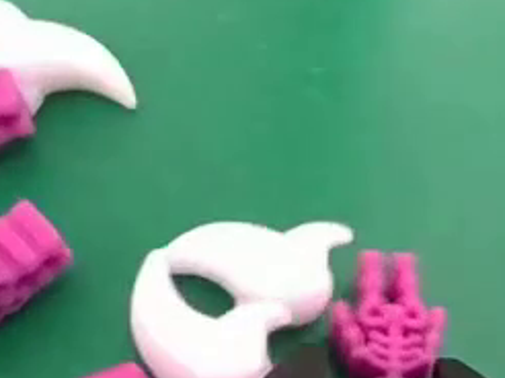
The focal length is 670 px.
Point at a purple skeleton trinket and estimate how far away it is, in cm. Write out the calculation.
Pixel: (386, 374)
Edge pixels: (337, 356), (436, 356)
Apparent size = 436 − 337 = 99 px
Actual size ≈ 1.6 cm
Depth = focal length × actual size ÷ apparent size = 670 × 1.6 ÷ 99 = 10.8 cm
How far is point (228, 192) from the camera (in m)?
0.120
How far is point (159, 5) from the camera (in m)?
0.144
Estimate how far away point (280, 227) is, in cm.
11.7
